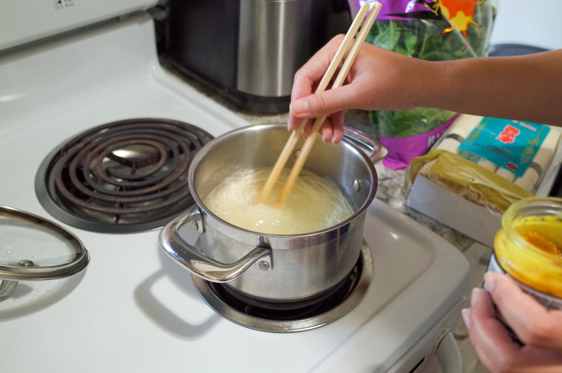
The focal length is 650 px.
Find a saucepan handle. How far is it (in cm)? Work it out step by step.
Pixel: (198, 257)
Opposite edges: (160, 231), (243, 271)
Span in pixels = √((243 - 160)² + (271 - 231)²) = 92 px
True span ≈ 8.7 cm
Distance = focal length · true span / span in pixels = 650 · 8.7 / 92 = 61.5 cm
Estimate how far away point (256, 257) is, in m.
0.609
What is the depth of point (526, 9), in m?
1.139
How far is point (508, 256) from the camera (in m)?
0.513
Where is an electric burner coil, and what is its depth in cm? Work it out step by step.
Pixel: (121, 176)
Opposite edges: (39, 198), (211, 139)
Span in pixels = √((211 - 39)² + (198 - 139)²) = 182 px
True span ≈ 23.7 cm
Distance = focal length · true span / span in pixels = 650 · 23.7 / 182 = 84.6 cm
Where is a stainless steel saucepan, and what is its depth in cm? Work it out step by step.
Pixel: (274, 251)
Opposite edges: (171, 256), (375, 178)
Span in pixels = √((375 - 171)² + (256 - 178)²) = 218 px
True span ≈ 22.3 cm
Distance = focal length · true span / span in pixels = 650 · 22.3 / 218 = 66.5 cm
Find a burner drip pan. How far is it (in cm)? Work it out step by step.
Pixel: (290, 309)
Opposite edges: (213, 309), (364, 292)
Span in pixels = √((364 - 213)² + (309 - 292)²) = 152 px
True span ≈ 16.6 cm
Distance = focal length · true span / span in pixels = 650 · 16.6 / 152 = 71.0 cm
